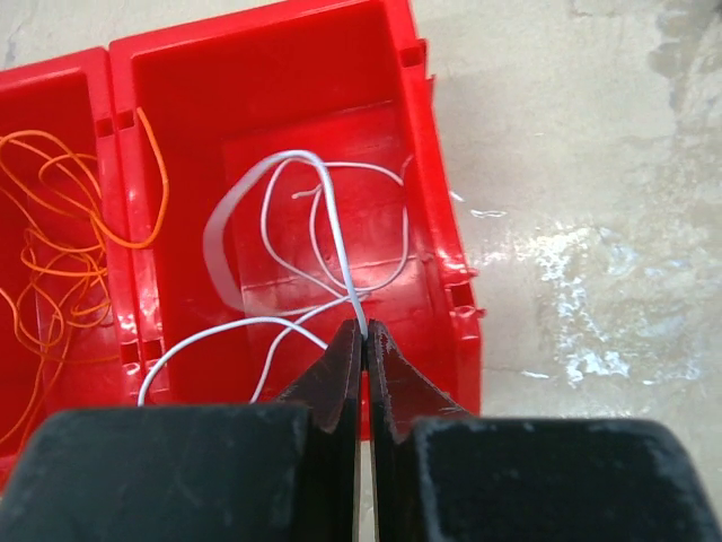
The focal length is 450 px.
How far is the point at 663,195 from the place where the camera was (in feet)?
0.73

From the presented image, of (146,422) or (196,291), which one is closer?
(146,422)

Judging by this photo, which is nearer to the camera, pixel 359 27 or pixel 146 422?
pixel 146 422

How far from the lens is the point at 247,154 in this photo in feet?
0.80

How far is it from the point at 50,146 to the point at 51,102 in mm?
35

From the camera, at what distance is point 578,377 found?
21.8 centimetres

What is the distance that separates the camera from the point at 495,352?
22.4 centimetres

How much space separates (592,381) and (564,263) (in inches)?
2.35

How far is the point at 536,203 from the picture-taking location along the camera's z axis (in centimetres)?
22.8

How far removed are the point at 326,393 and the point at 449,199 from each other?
0.309 ft

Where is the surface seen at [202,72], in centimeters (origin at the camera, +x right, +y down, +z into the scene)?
(-7.1, -8.6, 18.6)

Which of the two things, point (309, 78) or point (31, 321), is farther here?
point (31, 321)

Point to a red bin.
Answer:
[384, 68]

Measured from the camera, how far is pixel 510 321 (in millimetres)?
224

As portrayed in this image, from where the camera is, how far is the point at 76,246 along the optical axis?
24.9 cm

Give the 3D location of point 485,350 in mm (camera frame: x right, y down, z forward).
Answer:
(58, 37, 224)

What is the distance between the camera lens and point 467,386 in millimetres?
169

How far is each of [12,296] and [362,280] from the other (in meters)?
0.19
